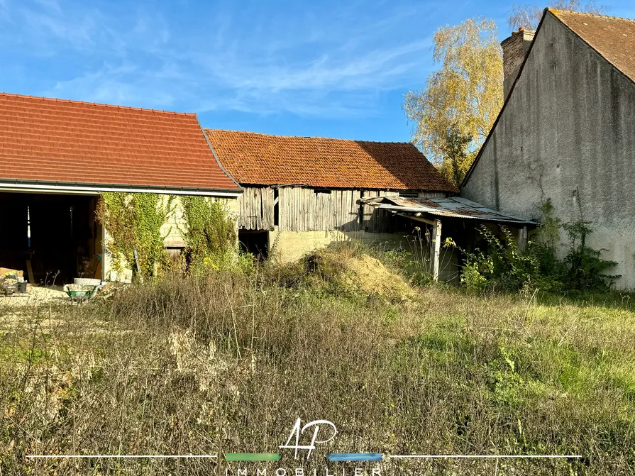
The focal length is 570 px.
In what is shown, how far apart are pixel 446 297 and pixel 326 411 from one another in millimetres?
7843

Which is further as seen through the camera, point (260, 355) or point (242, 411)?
point (260, 355)

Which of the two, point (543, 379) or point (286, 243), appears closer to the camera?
point (543, 379)

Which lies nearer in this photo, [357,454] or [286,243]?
[357,454]

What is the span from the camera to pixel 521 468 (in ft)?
14.2

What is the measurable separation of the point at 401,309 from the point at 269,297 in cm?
302

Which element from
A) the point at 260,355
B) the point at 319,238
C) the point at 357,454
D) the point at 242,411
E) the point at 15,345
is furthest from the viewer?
the point at 319,238

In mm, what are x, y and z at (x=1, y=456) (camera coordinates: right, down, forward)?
(-2127, 1469, 3775)

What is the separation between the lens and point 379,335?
7.42 m

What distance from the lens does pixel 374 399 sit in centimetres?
527

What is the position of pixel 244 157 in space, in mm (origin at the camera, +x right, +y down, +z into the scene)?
(-2614, -2863, 20314)

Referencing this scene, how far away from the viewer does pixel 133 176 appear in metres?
16.2

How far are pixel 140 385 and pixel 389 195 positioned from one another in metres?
16.8

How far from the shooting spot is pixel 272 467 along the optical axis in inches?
155

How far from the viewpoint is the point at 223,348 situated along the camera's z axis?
7.26 metres

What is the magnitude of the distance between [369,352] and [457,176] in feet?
72.8

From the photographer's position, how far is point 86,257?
17731 millimetres

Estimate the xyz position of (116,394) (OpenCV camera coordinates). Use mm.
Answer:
(-1696, 1320, 4751)

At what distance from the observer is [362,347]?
271 inches

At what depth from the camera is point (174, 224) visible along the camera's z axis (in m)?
16.5

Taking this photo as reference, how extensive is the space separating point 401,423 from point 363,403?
378mm

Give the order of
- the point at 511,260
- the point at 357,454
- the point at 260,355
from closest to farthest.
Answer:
the point at 357,454
the point at 260,355
the point at 511,260

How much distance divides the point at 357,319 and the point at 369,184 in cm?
1303
